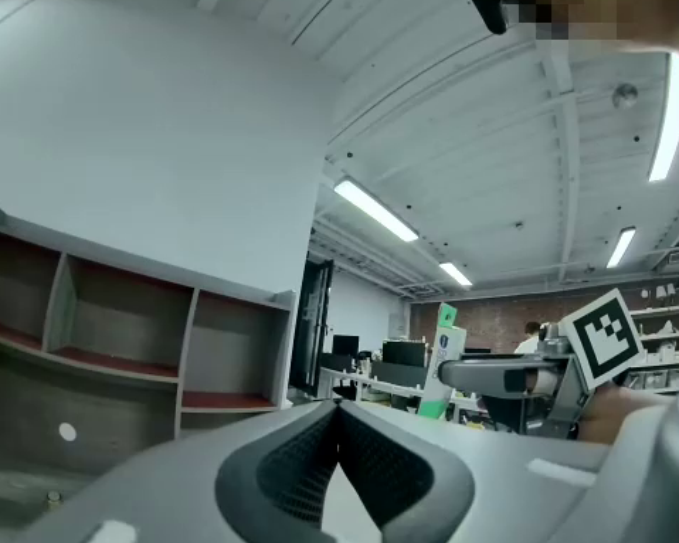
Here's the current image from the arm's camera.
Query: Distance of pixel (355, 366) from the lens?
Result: In this image, the depth of pixel (355, 366) is roughly 2.94 meters.
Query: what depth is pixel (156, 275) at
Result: Pixel (156, 275) sits 0.37 meters from the camera.
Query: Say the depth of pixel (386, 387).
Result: Pixel (386, 387) is at a depth of 2.29 meters.
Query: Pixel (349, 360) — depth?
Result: The depth of pixel (349, 360) is 2.93 meters.
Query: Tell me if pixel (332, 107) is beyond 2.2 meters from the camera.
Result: no
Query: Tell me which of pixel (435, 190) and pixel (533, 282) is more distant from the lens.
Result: Comparing pixel (435, 190) with pixel (533, 282), the object at greater depth is pixel (533, 282).
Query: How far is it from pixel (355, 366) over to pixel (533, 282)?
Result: The distance of pixel (355, 366) from pixel (533, 282) is about 4.20 meters.
